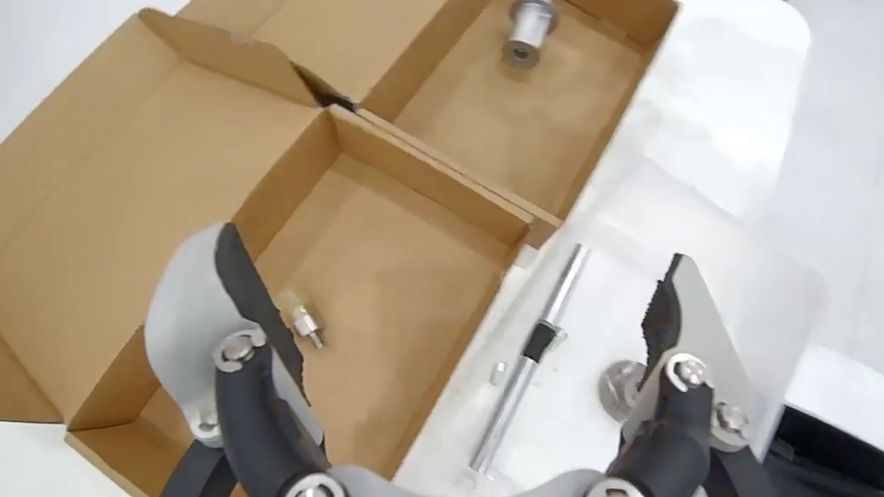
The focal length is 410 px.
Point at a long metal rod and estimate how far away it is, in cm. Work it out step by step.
Location: (523, 369)
Endpoints: (475, 469), (585, 246)
Span in the image = √((585 − 475)² + (469 − 246)²) = 249 px
Real span ≈ 22.7 cm
Depth = focal length × real span ÷ span in the image = 410 × 22.7 ÷ 249 = 37.4 cm
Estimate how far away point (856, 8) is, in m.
1.486
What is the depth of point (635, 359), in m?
0.381
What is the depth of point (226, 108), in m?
0.382
